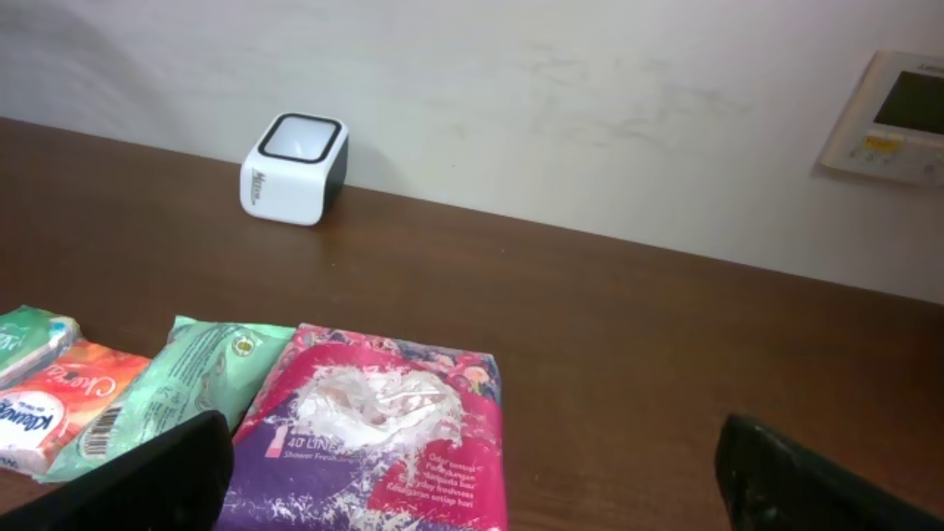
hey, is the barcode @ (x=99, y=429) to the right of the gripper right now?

No

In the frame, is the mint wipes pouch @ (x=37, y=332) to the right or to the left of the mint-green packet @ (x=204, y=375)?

left

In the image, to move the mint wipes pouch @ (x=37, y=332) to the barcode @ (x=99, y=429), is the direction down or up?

down

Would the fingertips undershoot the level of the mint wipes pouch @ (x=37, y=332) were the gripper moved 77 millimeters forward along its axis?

Yes

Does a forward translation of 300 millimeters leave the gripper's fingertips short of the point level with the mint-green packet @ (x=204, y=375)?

No

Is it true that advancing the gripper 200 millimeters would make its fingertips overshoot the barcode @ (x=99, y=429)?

Yes

